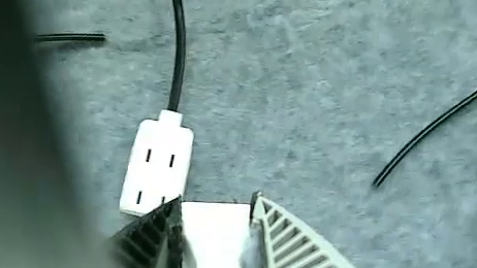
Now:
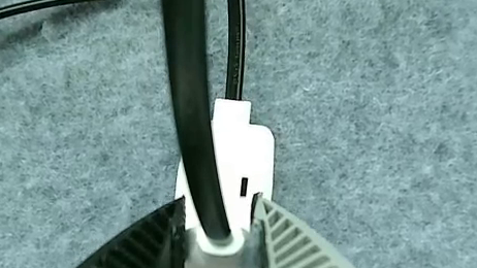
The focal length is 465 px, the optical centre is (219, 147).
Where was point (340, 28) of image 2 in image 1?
[237, 77]
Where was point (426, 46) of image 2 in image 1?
[286, 94]
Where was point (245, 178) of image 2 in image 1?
[173, 155]
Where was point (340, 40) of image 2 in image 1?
[237, 84]
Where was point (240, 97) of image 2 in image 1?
[176, 110]
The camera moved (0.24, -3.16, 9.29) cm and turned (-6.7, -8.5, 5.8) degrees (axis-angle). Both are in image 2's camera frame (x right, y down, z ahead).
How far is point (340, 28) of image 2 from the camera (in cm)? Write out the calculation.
In image 1: (237, 77)
Lens distortion: small
Without the rotation = (237, 77) rotated by (6.7, 8.5, -5.8) degrees = (298, 13)
Parallax in x = 298 - 340 = -42 px
Pixels from centre = 298 - 219 = 79 px
Depth = (focal length · move right - pixels from centre · move ahead) / parallax = (465 · 0.24 - 79 · 9.29) / (-42) = (111.6 - 733.91) / (-42) = -622.31 / (-42) = 14.8 cm
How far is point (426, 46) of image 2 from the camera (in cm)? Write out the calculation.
In image 1: (286, 94)
Lens distortion: small
Without the rotation = (286, 94) rotated by (6.7, 8.5, -5.8) degrees = (352, 25)
Parallax in x = 352 - 426 = -74 px
Pixels from centre = 352 - 219 = 133 px
Depth = (focal length · move right - pixels from centre · move ahead) / parallax = (465 · 0.24 - 133 · 9.29) / (-74) = (111.6 - 1235.57) / (-74) = -1123.97 / (-74) = 15.2 cm
